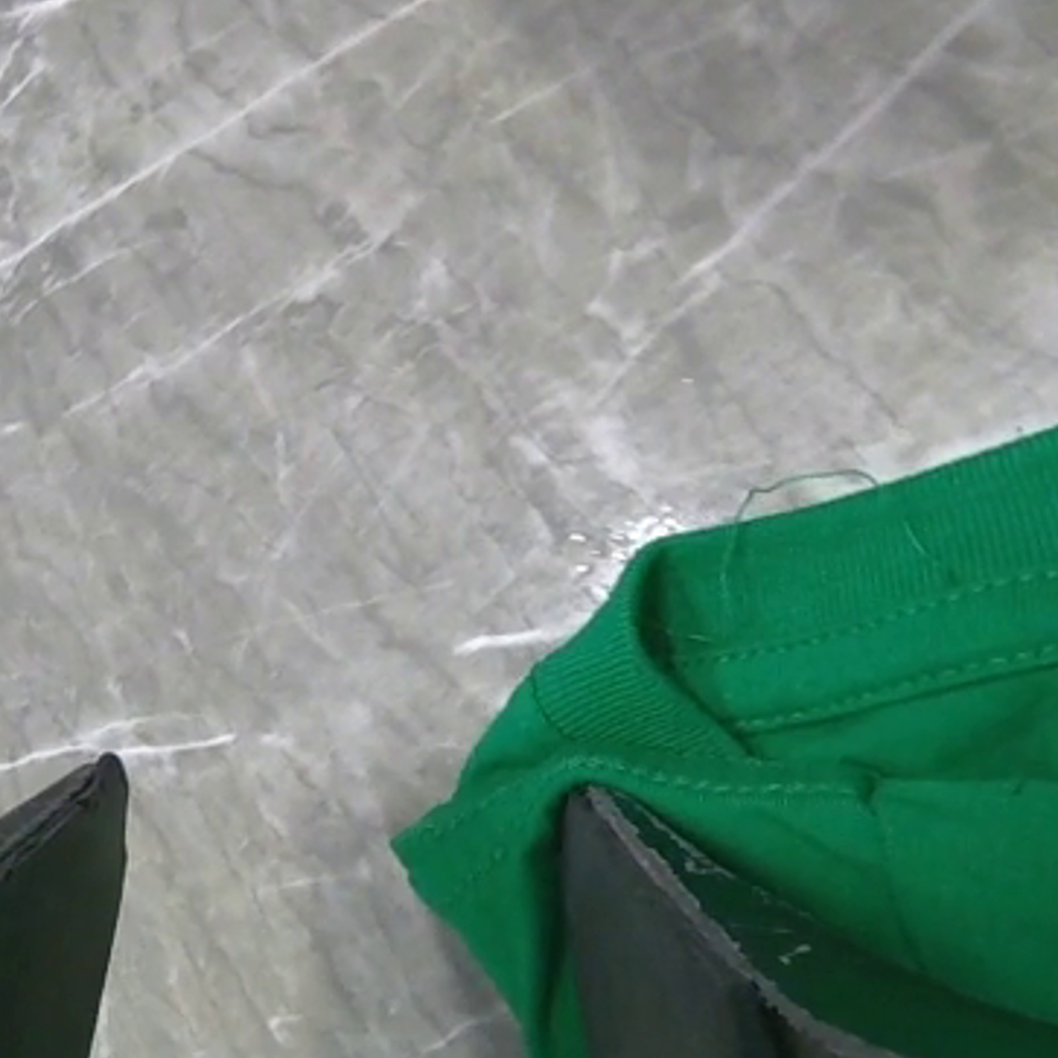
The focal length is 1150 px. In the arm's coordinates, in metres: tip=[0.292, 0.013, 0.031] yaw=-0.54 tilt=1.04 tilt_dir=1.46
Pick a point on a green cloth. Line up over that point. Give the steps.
Green cloth: pixel (983, 703)
Going straight down, the gripper lands at: (440, 784)
Offset right in the image ≈ 0.073 m
Offset up in the image ≈ 0.013 m
Image right, in the arm's axes = (cos(yaw), sin(yaw)) = (cos(-0.54), sin(-0.54)) = (0.858, -0.514)
Image up, in the arm's axes = (-sin(yaw), cos(yaw)) = (0.514, 0.858)
Move = offset right * image right + offset up * image up = 0.073 * (0.858, -0.514) + 0.013 * (0.514, 0.858) = (0.069, -0.026) m
New position = tip + move = (0.292, 0.013) + (0.069, -0.026) = (0.361, -0.013) m
Length of the move = sqrt(0.069^2 + (-0.026)^2) = 0.074 m
Already lined up (within 0.02 m)? 0.074 >= 0.02, so no
